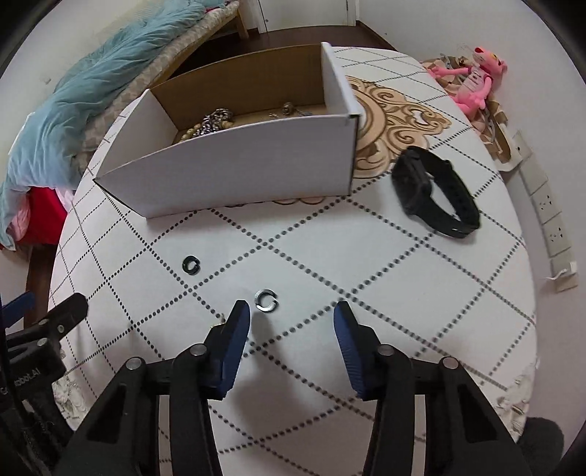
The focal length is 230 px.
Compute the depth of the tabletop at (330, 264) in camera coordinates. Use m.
0.141 meters

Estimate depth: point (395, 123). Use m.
0.176 meters

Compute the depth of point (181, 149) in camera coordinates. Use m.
0.105 meters

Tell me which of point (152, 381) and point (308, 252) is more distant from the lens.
Point (308, 252)

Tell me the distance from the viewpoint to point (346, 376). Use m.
0.116 meters

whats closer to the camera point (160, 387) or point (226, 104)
Point (160, 387)

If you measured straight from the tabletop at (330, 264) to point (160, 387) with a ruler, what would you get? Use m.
0.116 meters

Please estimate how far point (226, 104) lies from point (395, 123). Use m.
0.169 meters

